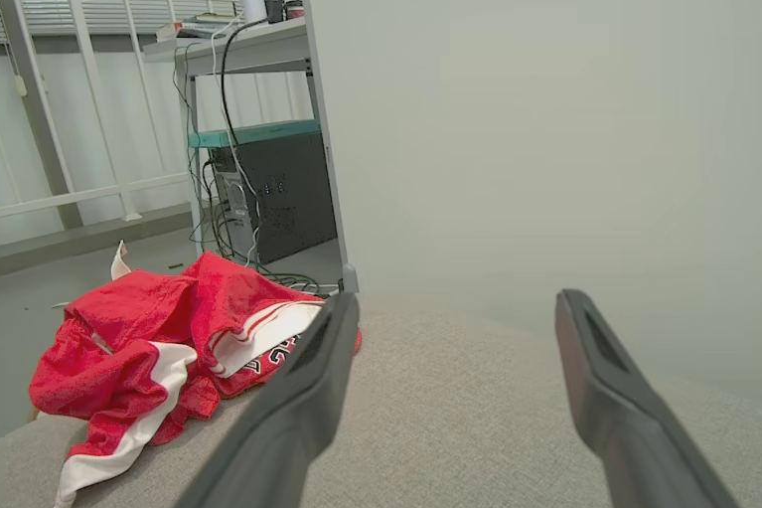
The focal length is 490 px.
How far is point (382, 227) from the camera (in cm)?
97.4
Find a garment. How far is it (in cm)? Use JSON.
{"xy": [152, 323], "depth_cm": 37.7}
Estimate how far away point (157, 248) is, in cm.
199.8
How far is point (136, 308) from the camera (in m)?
0.378
